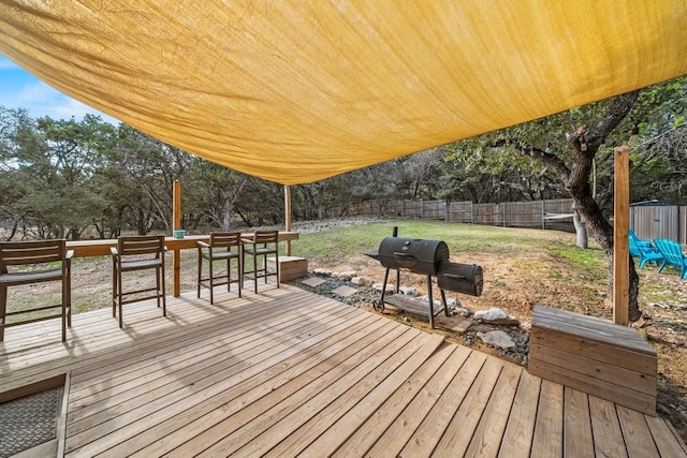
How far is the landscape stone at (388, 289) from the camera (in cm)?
422.7
